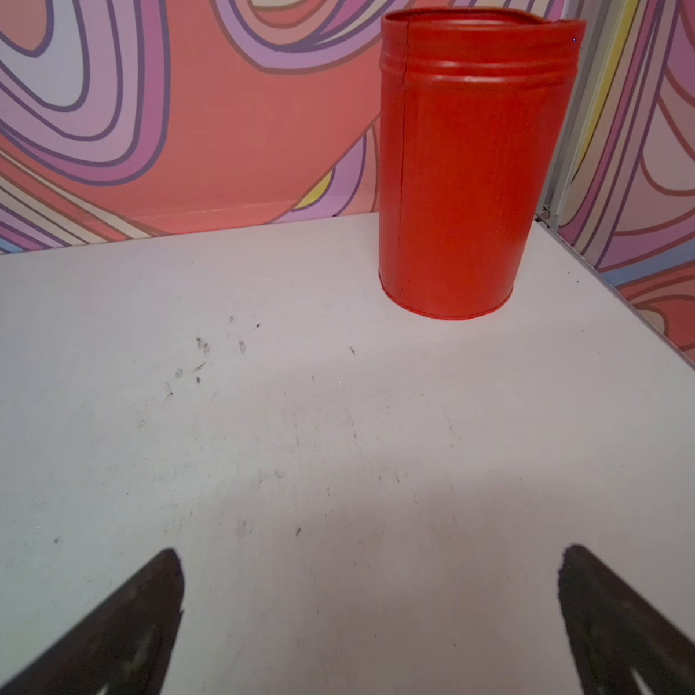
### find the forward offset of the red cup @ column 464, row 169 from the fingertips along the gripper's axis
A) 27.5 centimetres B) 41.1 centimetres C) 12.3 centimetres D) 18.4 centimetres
D

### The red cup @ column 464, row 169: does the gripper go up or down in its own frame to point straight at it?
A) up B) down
A

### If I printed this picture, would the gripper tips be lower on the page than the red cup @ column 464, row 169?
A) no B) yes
B

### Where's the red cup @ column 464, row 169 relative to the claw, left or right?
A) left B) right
B

